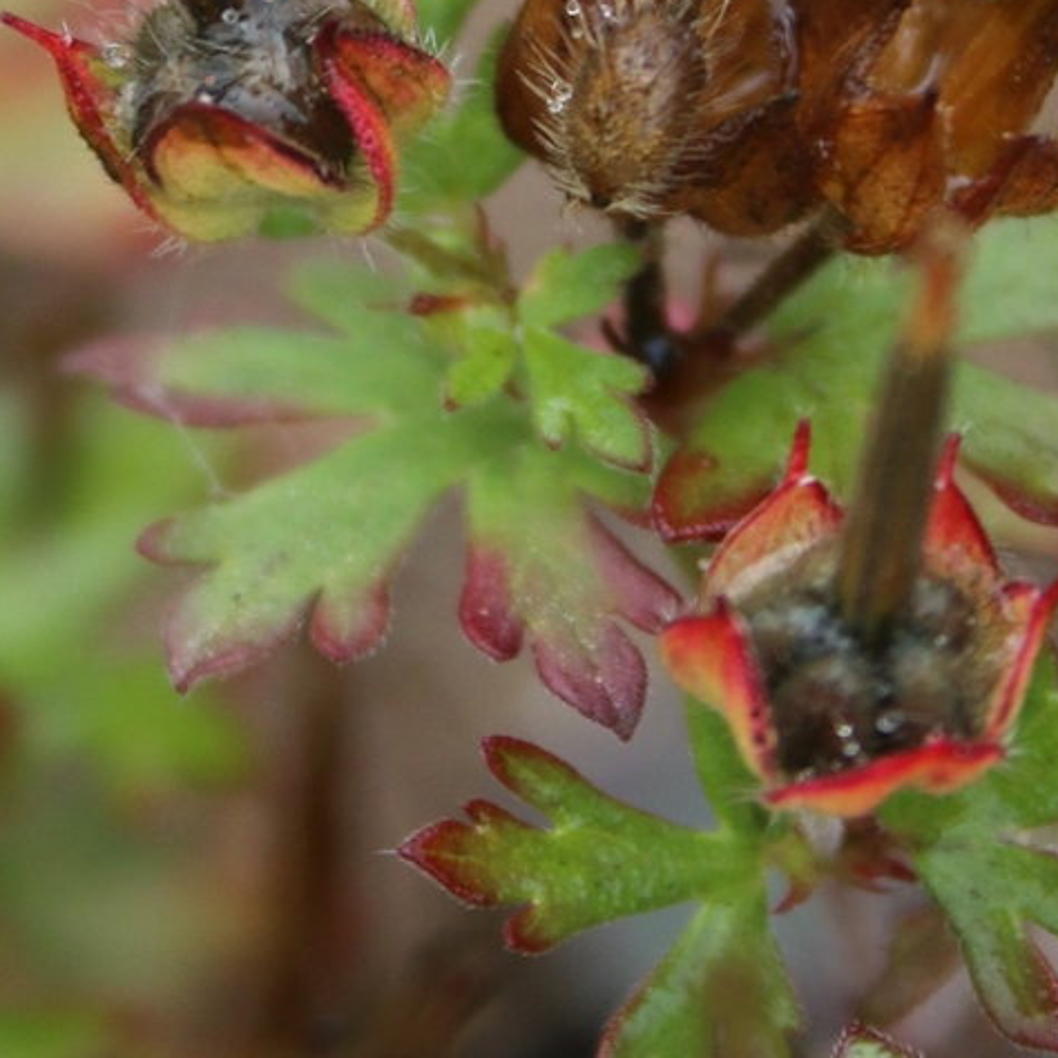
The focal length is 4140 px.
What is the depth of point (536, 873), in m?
0.08
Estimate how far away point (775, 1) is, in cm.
8.4
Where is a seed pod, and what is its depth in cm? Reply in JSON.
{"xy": [233, 7], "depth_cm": 8.4}
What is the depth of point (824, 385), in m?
0.09
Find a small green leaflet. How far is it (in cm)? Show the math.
Position in the image: (405, 463)
Edge pixels: (83, 360), (641, 494)
Size in pixels = √((641 − 83)² + (494 − 360)²) = 574 px
Real size ≈ 1.2 cm
Depth = focal length × real size ÷ size in pixels = 4140 × 1.2 ÷ 574 = 8.7 cm
